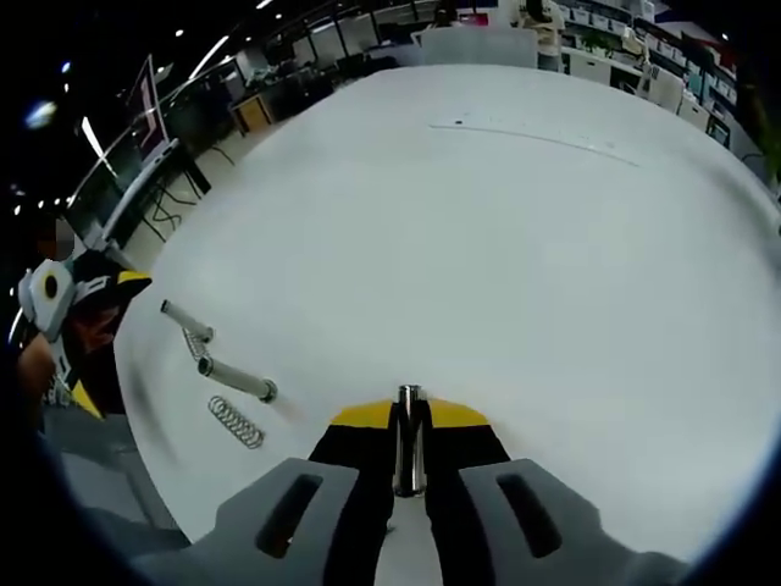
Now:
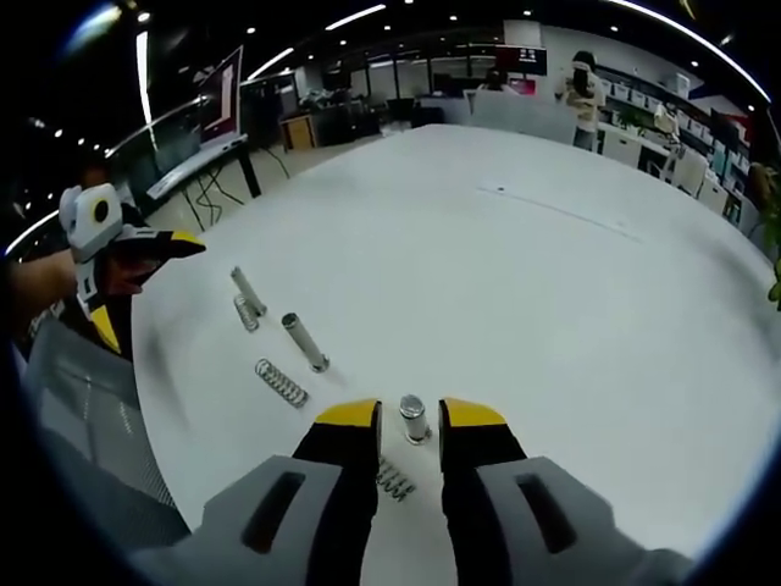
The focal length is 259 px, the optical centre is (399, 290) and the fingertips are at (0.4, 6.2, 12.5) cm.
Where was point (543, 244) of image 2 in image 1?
[523, 178]
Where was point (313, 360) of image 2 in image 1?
[259, 393]
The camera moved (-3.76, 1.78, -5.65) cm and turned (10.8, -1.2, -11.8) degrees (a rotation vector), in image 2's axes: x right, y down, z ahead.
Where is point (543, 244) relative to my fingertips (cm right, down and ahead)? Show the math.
Match in image 1: (523, 178)
Lens distortion: too large to triangulate
Depth ≈ 27.6 cm
Right of the camera ≈ 17.4 cm
Down from the camera ≈ -5.5 cm
Offset = (right, down, depth) - fingertips = (17.4, -5.5, 27.6) - (0.4, 6.2, 12.5) = (17.0, -11.7, 15.1) cm
Is that point where the fingertips would close? no
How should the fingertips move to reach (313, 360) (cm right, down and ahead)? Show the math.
Match in image 1: (259, 393)
Lens distortion: too large to triangulate
Depth ≈ 18.4 cm
Right of the camera ≈ -6.6 cm
Down from the camera ≈ 5.4 cm
Offset = (right, down, depth) - fingertips = (-6.6, 5.4, 18.4) - (0.4, 6.2, 12.5) = (-7.0, -0.8, 5.9) cm
Is that point where the fingertips would close? no
